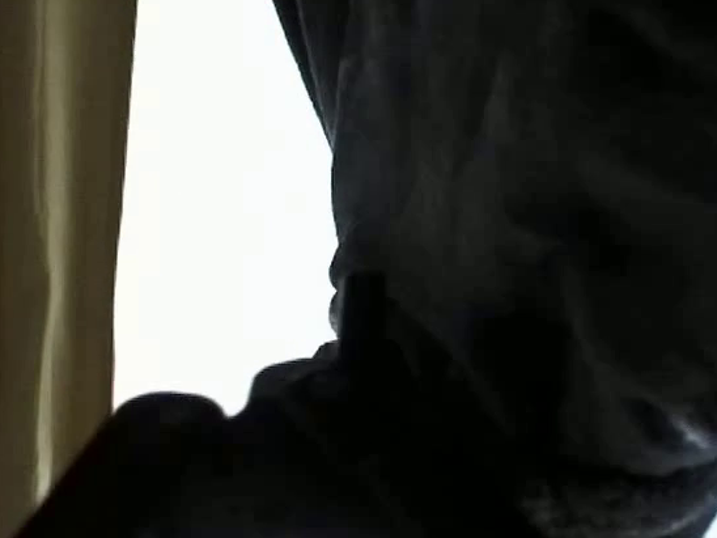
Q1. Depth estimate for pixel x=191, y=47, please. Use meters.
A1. Approximately 1.35 m.

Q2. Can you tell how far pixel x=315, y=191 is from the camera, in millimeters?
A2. It's 1301 mm away.

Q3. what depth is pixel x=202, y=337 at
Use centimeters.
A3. The depth is 130 cm.

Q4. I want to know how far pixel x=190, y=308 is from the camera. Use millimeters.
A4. It's roughly 1302 mm from the lens.

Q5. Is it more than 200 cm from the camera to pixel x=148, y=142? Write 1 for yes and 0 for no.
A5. 0

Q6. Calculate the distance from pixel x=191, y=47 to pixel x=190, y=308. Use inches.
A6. approx 15 in

